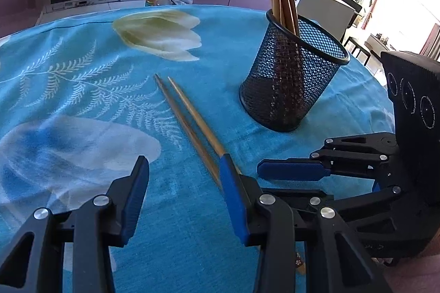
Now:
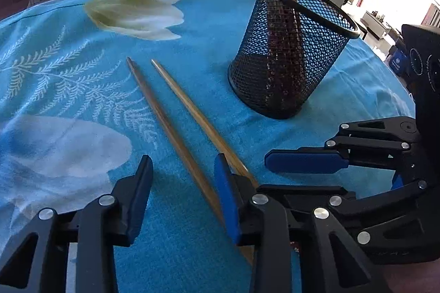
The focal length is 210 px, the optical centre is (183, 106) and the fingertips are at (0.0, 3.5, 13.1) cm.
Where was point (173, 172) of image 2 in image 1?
[194, 170]
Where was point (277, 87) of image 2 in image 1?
[280, 104]
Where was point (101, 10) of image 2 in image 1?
[129, 29]
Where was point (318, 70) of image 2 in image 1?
[314, 91]
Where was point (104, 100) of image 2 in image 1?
[136, 108]
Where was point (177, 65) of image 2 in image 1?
[197, 84]
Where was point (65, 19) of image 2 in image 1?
[96, 34]
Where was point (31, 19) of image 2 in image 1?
[63, 30]
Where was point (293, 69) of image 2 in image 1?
[293, 90]
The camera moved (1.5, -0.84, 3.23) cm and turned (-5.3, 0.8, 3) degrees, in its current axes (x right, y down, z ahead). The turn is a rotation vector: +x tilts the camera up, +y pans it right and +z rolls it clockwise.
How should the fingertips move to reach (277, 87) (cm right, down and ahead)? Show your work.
Match in image 1: (280, 104)
Lens distortion: small
Without the rotation = (280, 104) rotated by (5.3, -0.8, -3) degrees = (276, 80)
Shift in y = 80 − 87 = -7 px, too small to triangulate
Estimated depth ≈ 14.9 cm
Right of the camera ≈ 7.2 cm
Down from the camera ≈ -1.5 cm
From the fingertips = (right, down, depth) − fingertips = (7.2, -1.5, 14.9) − (0.0, 3.5, 13.1) = (7.2, -5.0, 1.8) cm
Between the fingers? no
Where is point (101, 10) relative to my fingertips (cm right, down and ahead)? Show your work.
Match in image 1: (129, 29)
Lens distortion: too large to triangulate
Estimated depth ≈ 21.6 cm
Right of the camera ≈ -9.7 cm
Down from the camera ≈ -11.5 cm
From the fingertips = (right, down, depth) − fingertips = (-9.7, -11.5, 21.6) − (0.0, 3.5, 13.1) = (-9.7, -15.0, 8.5) cm
Between the fingers? no
